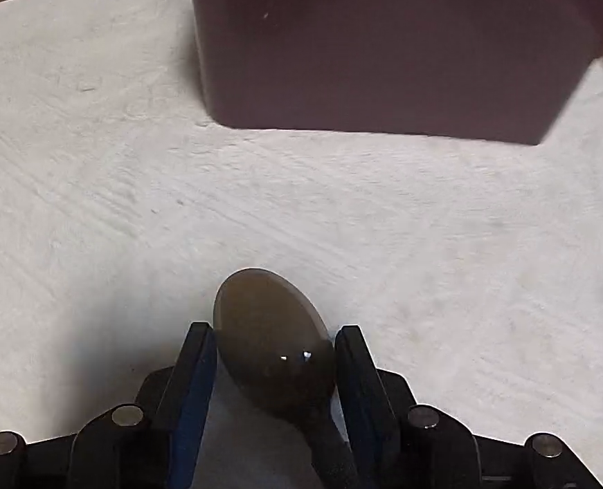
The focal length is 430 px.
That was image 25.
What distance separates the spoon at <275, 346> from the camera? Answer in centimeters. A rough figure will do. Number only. 11
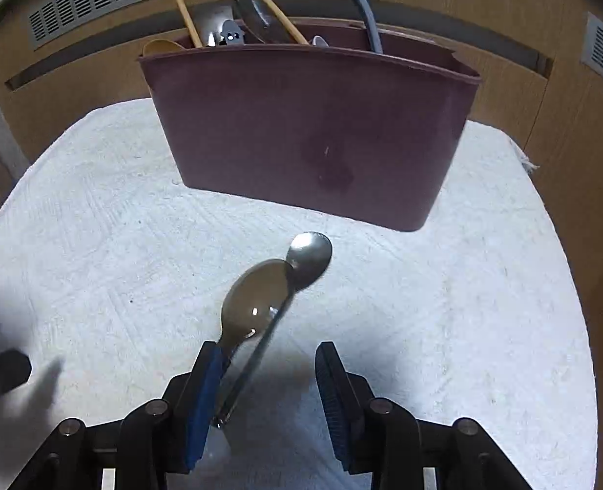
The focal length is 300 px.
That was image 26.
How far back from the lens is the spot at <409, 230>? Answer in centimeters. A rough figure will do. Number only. 18
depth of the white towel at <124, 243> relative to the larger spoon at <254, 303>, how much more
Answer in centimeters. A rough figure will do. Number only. 3
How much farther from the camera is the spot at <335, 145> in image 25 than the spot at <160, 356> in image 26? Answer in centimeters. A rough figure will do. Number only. 5
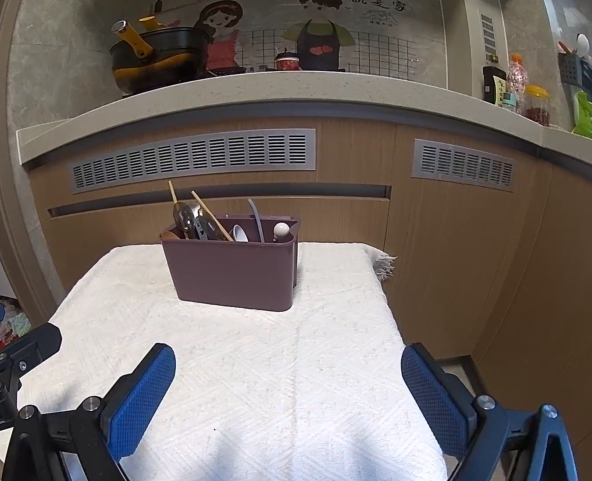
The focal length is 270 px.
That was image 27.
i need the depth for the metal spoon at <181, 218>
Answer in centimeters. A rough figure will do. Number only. 38
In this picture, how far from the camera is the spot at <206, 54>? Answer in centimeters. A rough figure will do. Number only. 66
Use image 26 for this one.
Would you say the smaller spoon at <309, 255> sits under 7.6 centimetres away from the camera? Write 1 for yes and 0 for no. 0
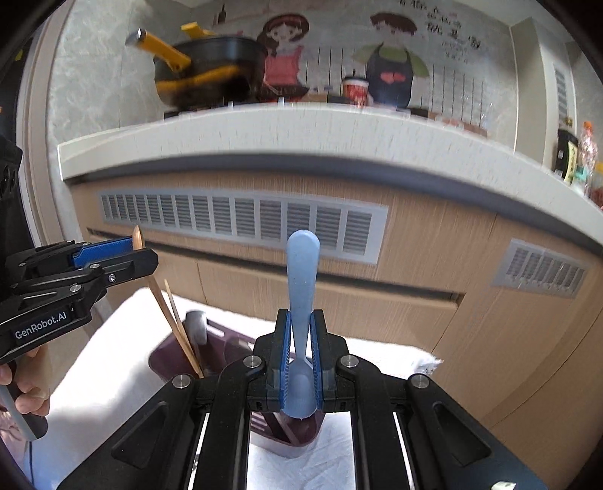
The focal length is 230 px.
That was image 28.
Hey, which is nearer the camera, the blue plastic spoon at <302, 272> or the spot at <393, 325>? blue plastic spoon at <302, 272>
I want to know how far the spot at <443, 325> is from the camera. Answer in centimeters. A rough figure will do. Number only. 31
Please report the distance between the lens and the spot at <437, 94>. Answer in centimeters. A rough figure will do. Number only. 54
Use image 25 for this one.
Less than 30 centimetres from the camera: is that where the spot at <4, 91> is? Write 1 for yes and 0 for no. 1
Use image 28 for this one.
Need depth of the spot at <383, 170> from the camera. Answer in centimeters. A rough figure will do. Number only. 24
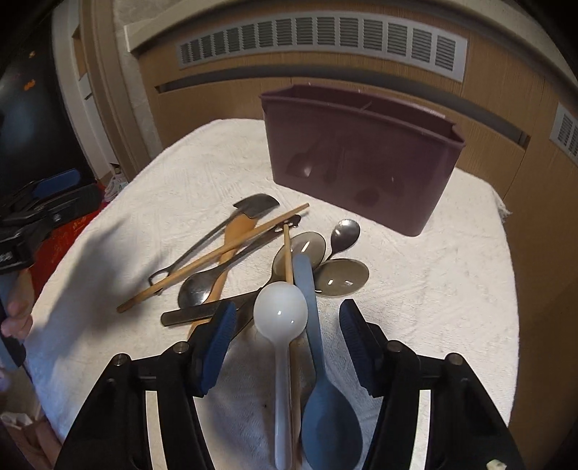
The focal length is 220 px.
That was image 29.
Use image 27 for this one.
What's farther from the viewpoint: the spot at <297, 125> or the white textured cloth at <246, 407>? spot at <297, 125>
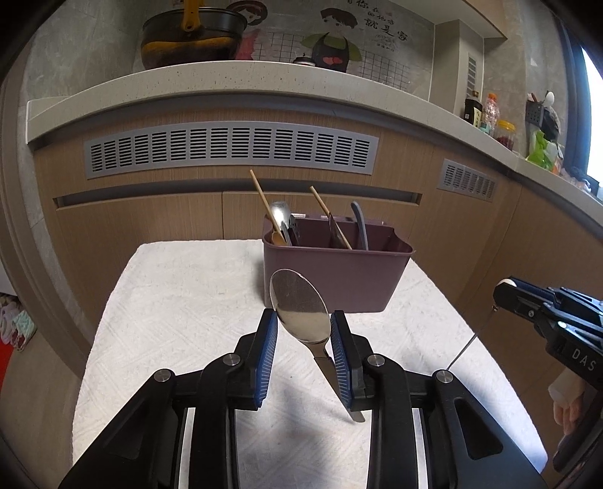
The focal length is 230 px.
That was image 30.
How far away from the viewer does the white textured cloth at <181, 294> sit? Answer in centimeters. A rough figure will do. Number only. 30
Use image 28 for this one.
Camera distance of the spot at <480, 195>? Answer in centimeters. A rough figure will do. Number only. 21
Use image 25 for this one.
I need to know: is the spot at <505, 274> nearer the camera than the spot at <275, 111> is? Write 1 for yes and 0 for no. 1
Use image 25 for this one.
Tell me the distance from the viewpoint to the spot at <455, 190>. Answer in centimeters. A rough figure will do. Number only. 18
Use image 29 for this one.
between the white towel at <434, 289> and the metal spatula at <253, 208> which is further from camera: metal spatula
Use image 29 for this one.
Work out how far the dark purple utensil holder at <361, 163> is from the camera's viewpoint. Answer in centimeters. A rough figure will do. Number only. 17
